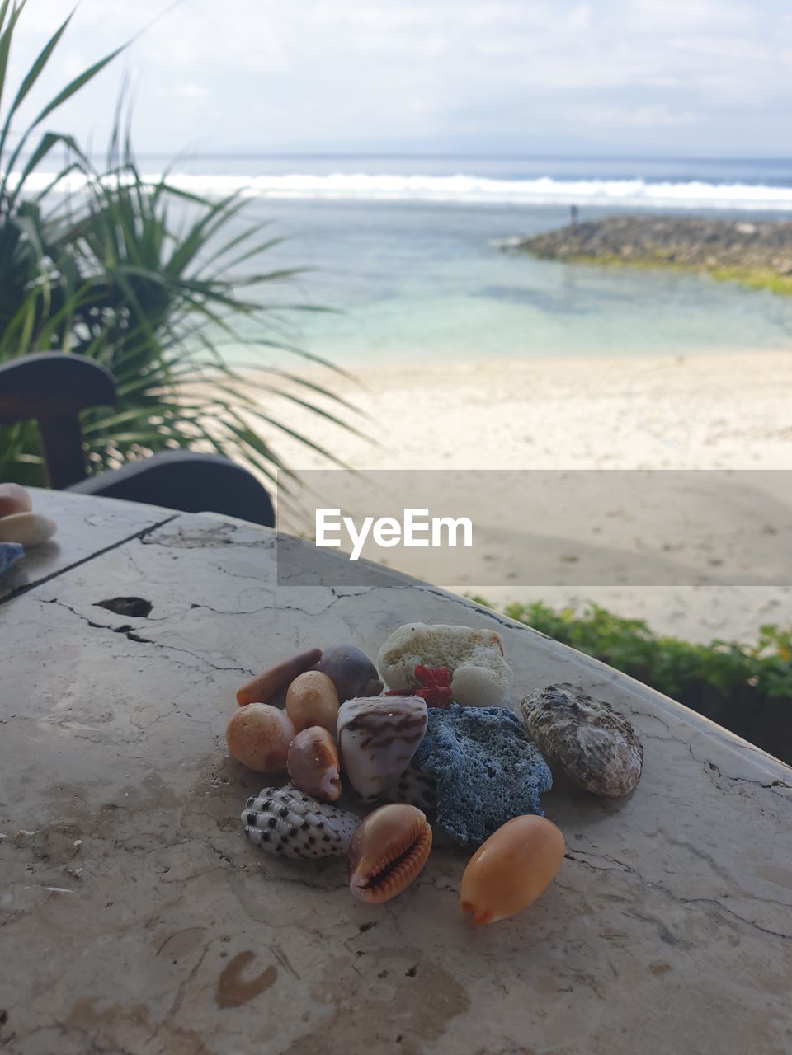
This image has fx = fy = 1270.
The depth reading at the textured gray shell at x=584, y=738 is 12.8 inches.
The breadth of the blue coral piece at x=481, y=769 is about 1.3 inches.
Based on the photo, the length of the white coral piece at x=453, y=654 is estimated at 1.5 inches.
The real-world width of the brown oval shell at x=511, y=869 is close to 0.7 inches.
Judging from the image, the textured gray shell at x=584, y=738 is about 1.4 inches long.
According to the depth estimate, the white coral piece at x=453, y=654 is 14.5 inches from the camera.
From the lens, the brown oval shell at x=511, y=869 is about 11.3 inches away.
